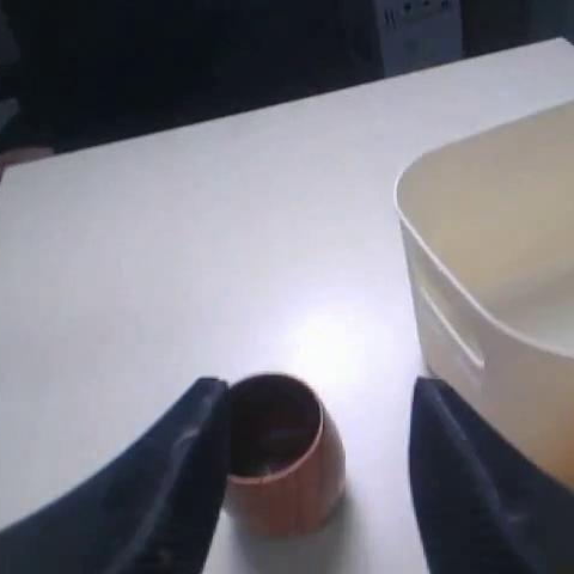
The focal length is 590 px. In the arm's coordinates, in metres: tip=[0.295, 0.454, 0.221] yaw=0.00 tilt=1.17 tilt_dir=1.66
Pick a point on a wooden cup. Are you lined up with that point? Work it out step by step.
Wooden cup: pixel (278, 449)
Where the gripper would land, going straight down: below the image
Error right in the image: about -0.067 m
Error up in the image: about 0.116 m
Image right, in the arm's axes = (cos(yaw), sin(yaw)) = (cos(0.00), sin(0.00)) = (1.000, 0.000)
Image up, in the arm's axes = (-sin(yaw), cos(yaw)) = (0.000, 1.000)
Move = error right * image right + error up * image up = -0.067 * (1.000, 0.000) + 0.116 * (0.000, 1.000) = (-0.067, 0.116) m
Target = tip + move = (0.295, 0.454) + (-0.067, 0.116) = (0.228, 0.570) m
Length of the move = sqrt((-0.067)^2 + 0.116^2) = 0.134 m
Lined up (within 0.02 m)? 0.134 >= 0.02, so no
